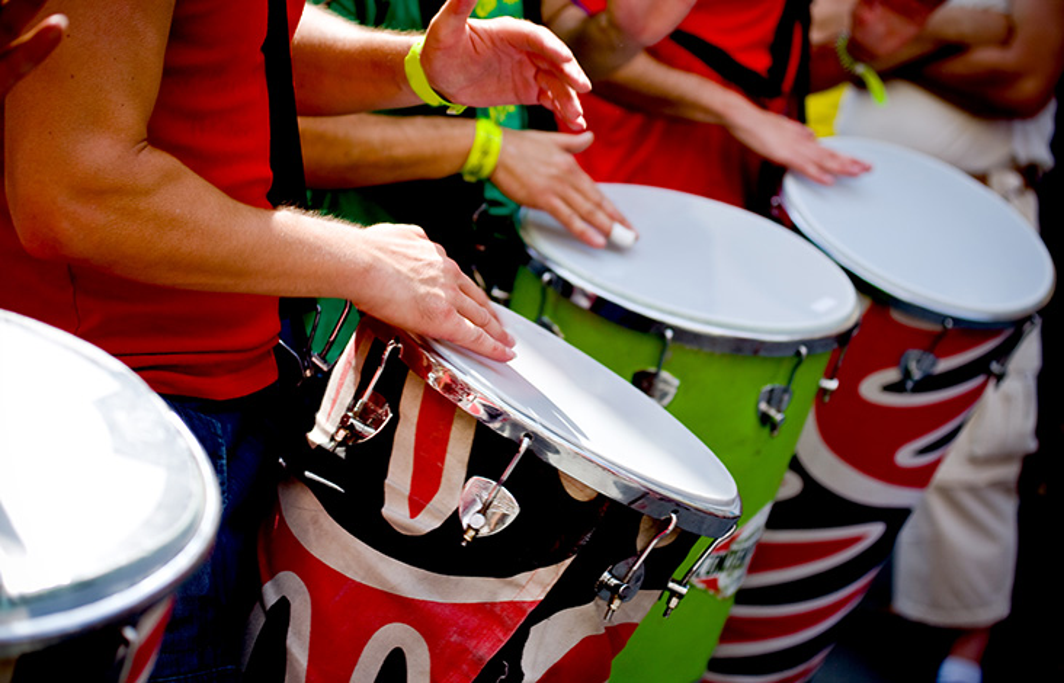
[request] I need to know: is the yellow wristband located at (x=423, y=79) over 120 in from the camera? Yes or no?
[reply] No
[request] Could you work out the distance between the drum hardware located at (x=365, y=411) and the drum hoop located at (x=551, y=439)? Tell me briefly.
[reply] Around 7.1 in, point to point.
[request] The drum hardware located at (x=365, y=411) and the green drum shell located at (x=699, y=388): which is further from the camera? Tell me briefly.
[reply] The green drum shell.
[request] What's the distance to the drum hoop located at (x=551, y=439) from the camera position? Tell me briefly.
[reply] 40.4 in, roughly.
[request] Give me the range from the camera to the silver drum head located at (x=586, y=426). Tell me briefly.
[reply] 43.9 in from the camera.
